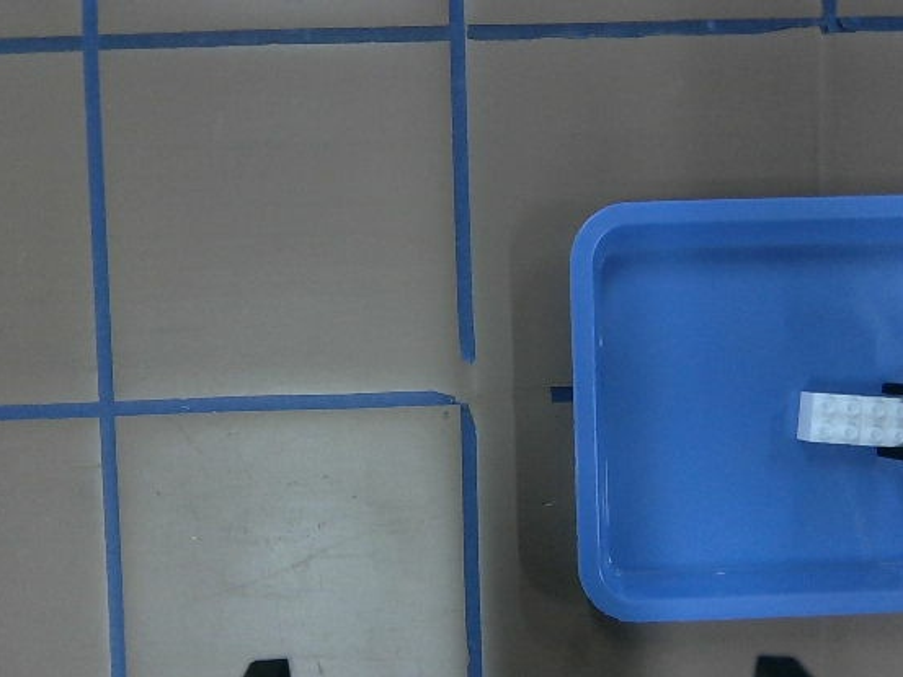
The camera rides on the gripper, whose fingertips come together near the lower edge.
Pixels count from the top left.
Operator: What distance along the pointing axis separates the jaws from the blue tray at (716,309), in inches?
Robot: 14.0
Operator: how far sideways is the blue tray at (716,309) from the tool tip
Report lengths in inches. Count right as positive.
Robot: 5.9
